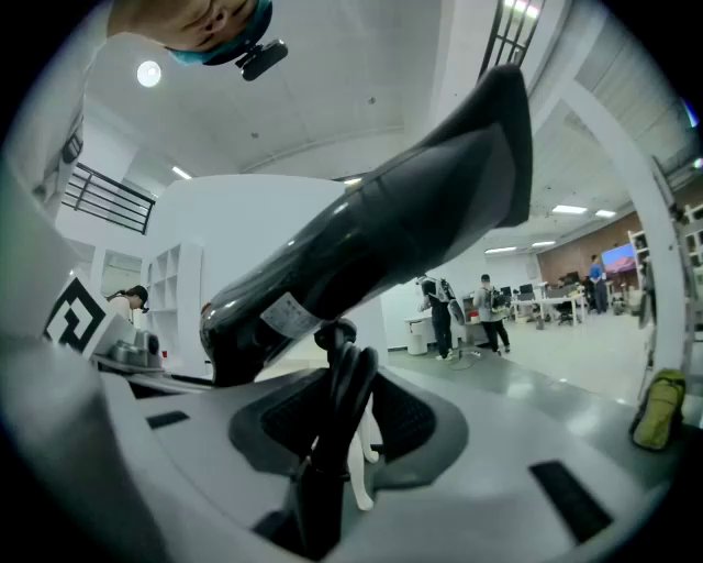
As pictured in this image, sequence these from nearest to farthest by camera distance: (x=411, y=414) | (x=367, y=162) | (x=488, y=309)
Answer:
(x=411, y=414), (x=488, y=309), (x=367, y=162)

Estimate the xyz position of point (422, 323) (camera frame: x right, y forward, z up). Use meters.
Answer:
(1.337, 2.991, -0.779)

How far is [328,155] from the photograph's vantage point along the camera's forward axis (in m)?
3.705

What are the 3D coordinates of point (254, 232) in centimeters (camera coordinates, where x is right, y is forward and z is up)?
(-87.7, 132.6, 45.2)

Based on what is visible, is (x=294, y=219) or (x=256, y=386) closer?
(x=256, y=386)

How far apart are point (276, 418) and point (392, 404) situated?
58mm

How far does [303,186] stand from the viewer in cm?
134.1

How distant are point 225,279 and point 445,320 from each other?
297.6 centimetres

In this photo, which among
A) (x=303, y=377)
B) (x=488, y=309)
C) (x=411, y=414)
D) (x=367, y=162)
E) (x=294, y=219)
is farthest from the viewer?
(x=367, y=162)

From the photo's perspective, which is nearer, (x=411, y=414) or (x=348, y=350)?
(x=411, y=414)

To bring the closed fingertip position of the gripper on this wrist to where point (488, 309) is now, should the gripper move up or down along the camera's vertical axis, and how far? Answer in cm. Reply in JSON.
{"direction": "down", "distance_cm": 45.2}

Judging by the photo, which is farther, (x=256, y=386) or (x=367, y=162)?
(x=367, y=162)

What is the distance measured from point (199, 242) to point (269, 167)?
364.1cm

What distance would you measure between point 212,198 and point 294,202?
1.222 metres

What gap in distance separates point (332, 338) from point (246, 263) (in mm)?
1489

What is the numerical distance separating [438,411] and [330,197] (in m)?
1.474

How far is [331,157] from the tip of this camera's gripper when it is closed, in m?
4.947

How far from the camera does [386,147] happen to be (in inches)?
139.74

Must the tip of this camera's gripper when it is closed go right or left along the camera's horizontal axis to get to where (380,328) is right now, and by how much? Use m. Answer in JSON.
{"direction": "right", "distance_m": 0.188}

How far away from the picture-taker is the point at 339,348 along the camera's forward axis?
0.105 meters

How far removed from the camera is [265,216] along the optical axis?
1.341 meters

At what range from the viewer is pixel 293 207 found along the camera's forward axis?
1.316 m

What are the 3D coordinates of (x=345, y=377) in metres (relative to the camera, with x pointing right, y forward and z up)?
(-0.004, 0.092, -0.057)

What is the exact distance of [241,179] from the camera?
1.478m

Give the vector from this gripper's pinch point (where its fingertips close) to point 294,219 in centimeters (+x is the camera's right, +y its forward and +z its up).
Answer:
(-47.2, 118.6, 58.5)

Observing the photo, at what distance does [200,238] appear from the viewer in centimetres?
143.2

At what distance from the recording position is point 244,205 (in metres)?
1.403
